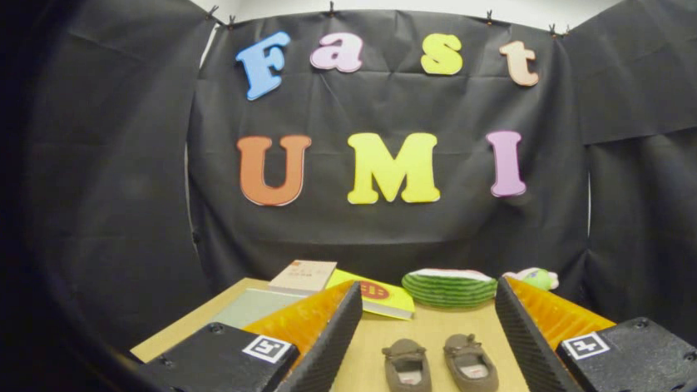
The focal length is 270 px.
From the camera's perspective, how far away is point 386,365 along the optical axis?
1.521 feet

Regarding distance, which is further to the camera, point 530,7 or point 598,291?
point 530,7

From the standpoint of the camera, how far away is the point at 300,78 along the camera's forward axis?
3.689 ft

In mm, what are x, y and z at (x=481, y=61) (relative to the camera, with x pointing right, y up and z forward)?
(561, 707, 982)

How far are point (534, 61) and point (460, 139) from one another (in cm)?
63.6

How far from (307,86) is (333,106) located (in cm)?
17.9

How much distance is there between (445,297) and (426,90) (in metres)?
0.913

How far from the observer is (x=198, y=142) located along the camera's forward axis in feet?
3.817

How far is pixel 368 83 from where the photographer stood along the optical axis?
1.067 metres

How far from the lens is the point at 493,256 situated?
0.987 meters

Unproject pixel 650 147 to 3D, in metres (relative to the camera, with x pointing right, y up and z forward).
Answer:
(1.017, 0.177, 0.481)

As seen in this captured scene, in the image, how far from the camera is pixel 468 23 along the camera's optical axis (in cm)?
98.9

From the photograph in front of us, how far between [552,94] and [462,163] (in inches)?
23.96

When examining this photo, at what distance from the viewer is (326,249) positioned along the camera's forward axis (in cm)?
107.0

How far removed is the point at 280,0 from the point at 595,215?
7.289ft

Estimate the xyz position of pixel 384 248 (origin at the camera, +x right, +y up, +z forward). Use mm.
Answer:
(133, -234, 1039)

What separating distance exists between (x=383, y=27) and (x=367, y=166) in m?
0.781

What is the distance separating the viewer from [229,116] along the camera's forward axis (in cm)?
117.8

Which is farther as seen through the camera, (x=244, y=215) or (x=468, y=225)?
(x=244, y=215)

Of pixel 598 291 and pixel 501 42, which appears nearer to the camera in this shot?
pixel 598 291

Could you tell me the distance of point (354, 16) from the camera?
108.4cm
